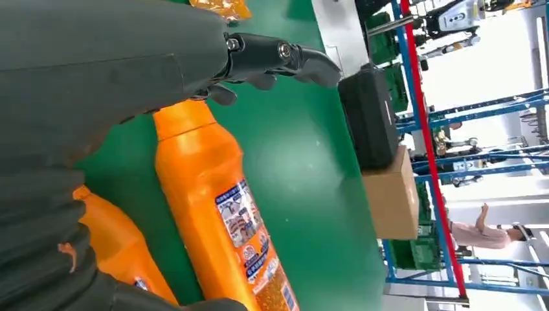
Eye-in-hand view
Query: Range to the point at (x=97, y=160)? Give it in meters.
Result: Its depth is about 0.211 m.
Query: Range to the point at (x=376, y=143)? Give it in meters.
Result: Its depth is about 0.726 m.
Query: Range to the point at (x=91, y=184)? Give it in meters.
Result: Its depth is about 0.205 m.
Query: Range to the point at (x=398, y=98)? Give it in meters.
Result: Its depth is about 2.253 m.
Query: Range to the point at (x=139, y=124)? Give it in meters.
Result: Its depth is about 0.245 m.
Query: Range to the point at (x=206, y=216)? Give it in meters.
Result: Its depth is about 0.233 m.
